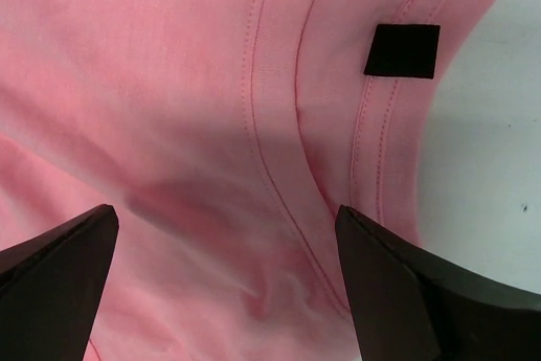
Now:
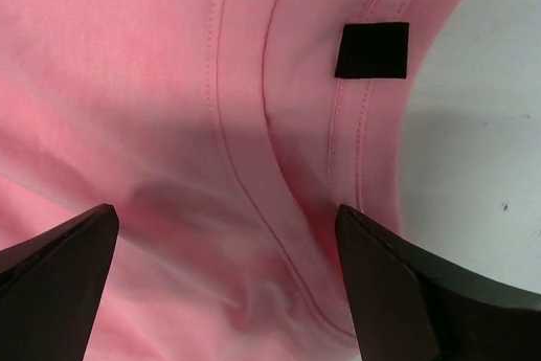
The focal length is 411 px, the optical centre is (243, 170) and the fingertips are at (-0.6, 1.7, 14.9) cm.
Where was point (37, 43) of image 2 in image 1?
[83, 31]
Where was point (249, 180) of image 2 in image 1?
[276, 172]
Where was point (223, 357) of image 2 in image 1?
[239, 345]
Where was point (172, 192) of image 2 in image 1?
[200, 180]
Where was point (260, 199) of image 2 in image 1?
[286, 190]
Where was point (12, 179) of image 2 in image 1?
[49, 160]
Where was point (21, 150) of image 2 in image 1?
[59, 132]
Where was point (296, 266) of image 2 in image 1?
[317, 257]
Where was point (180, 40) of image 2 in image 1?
[220, 33]
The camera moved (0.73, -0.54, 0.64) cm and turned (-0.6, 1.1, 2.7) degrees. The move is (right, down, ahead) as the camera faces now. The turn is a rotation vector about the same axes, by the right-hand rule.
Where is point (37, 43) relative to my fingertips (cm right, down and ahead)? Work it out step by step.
Same point in image 1: (83, 31)
Lens distortion: small
Corrected for the turn = (83, 31) rotated by (0.6, -1.1, -2.7) degrees = (67, 33)
Shift in x = 67 - 37 = 30 px
Pixels from centre = 67 - 243 = -176 px
Depth = (focal length · move right - pixels from centre · move ahead) / shift = (411 · 0.73 - (-176) · 0.64) / 30 = (300.03 - (-112.64)) / 30 = 412.67 / 30 = 13.8 cm
Right of the camera = (x - centre x) · depth / focal length = (37 - 243) · 13.8 / 411 = -6.9 cm
Down from the camera = (y - centre y) · depth / focal length = (43 - 170) · 13.8 / 411 = -4.3 cm
From the fingertips = (right, down, depth) - fingertips = (-6.9, -4.3, 13.8) - (-0.6, 1.7, 14.9) = (-6.3, -6.0, -1.1) cm
Is that point where the fingertips would close? no
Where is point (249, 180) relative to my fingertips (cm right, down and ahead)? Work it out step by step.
Same point in image 1: (276, 172)
Lens distortion: small
Corrected for the turn = (276, 172) rotated by (0.6, -1.1, -2.7) degrees = (268, 166)
Shift in x = 268 - 249 = 19 px
Pixels from centre = 268 - 243 = 25 px
Depth = (focal length · move right - pixels from centre · move ahead) / shift = (411 · 0.73 - 25 · 0.64) / 19 = (300.03 - 16) / 19 = 284.03 / 19 = 14.9 cm
Right of the camera = (x - centre x) · depth / focal length = (249 - 243) · 14.9 / 411 = 0.2 cm
Down from the camera = (y - centre y) · depth / focal length = (180 - 170) · 14.9 / 411 = 0.4 cm
From the fingertips = (right, down, depth) - fingertips = (0.2, 0.4, 14.9) - (-0.6, 1.7, 14.9) = (0.8, -1.3, 0.0) cm
Is that point where the fingertips would close? maybe
